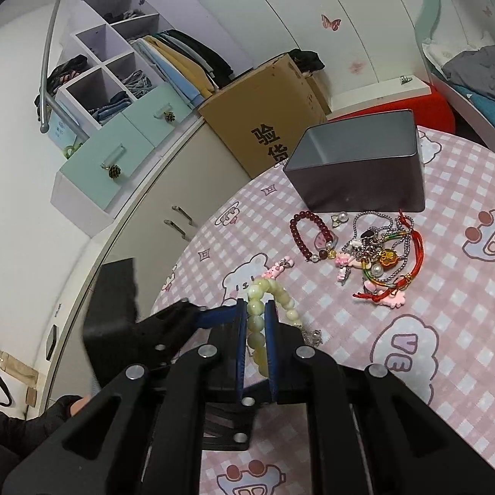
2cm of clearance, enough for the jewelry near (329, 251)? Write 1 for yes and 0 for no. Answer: 0
